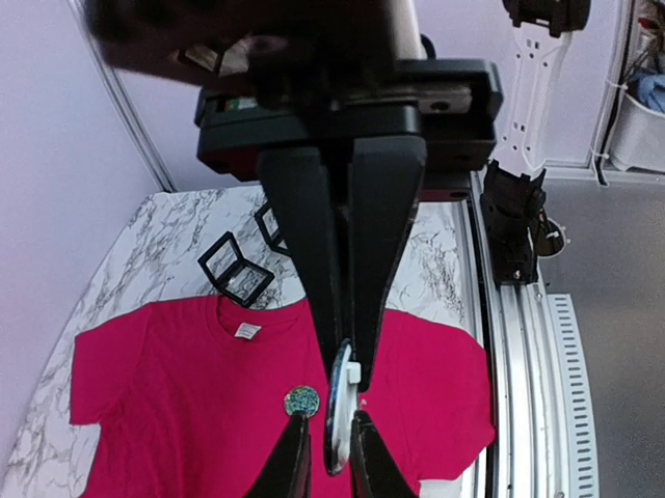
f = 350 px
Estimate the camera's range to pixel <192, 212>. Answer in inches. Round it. about 28 inches
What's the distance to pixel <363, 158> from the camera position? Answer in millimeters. about 94 millimeters
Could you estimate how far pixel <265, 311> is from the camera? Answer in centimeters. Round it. about 50 centimeters
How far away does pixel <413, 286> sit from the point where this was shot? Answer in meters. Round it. about 0.49 meters
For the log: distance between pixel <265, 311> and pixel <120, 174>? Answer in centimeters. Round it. about 52 centimeters
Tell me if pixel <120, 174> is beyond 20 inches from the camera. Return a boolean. true
